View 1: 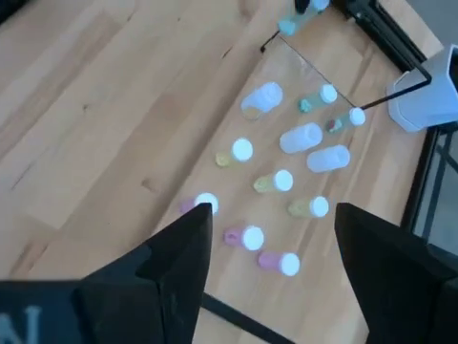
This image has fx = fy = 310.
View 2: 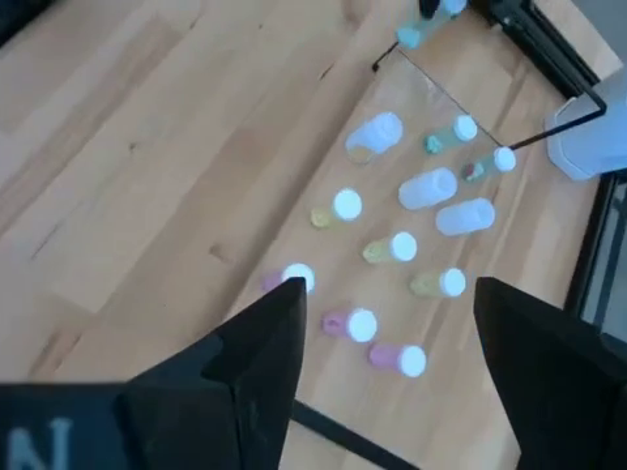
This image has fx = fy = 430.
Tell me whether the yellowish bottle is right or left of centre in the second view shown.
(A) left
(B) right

B

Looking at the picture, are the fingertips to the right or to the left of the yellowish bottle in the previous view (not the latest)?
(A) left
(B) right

A

